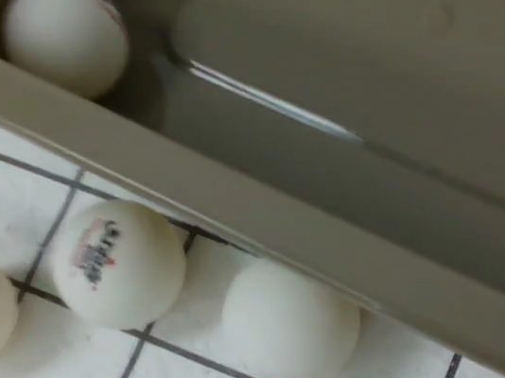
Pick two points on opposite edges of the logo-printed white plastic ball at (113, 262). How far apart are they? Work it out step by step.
Actual span ≈ 3.6 cm
Opposite edges: (57, 243), (181, 286)
Span in the image = √((181 − 57)² + (286 − 243)²) = 131 px
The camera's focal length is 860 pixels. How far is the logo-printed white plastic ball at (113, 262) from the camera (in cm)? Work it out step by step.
Distance = focal length × actual span / span in the image = 860 × 3.6 / 131 = 23.6 cm
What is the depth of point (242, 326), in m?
0.223
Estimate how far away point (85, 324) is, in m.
0.256
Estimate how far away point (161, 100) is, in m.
0.267
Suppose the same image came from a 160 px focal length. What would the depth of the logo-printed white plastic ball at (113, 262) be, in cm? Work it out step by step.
Distance = focal length × actual span / span in the image = 160 × 3.6 / 131 = 4.4 cm
